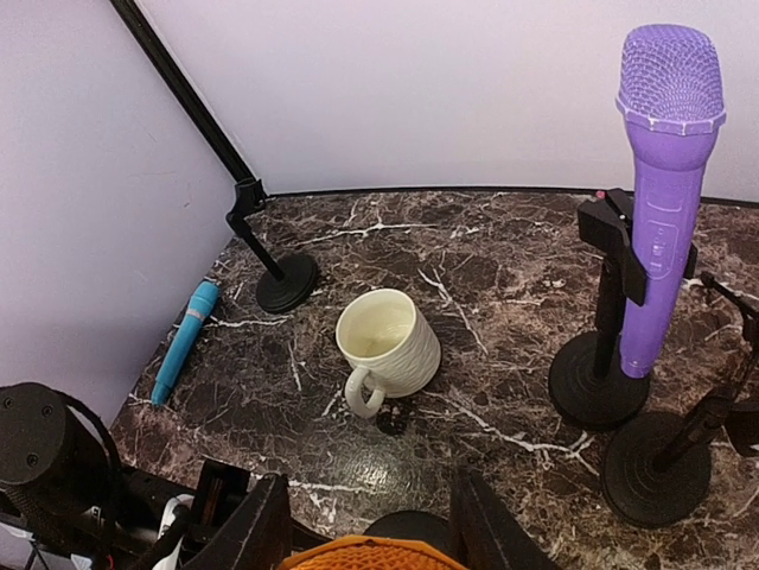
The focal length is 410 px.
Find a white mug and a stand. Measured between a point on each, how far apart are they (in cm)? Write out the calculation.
White mug: pixel (375, 320), depth ≈ 45.7 cm
Stand: pixel (288, 282), depth ≈ 63.7 cm
Difference across the image ≈ 14.1 cm
Depth difference = 63.7 - 45.7 = 18.0 cm
Distance = sqrt(difference across the image^2 + depth difference^2) = sqrt(14.1^2 + 18.0^2) = 22.9 cm
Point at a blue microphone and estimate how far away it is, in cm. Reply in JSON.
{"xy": [202, 303], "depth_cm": 66.8}
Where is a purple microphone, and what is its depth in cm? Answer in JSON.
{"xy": [670, 103], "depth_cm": 11.0}
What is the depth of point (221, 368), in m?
0.60
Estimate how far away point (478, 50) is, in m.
0.46
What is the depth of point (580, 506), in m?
0.30
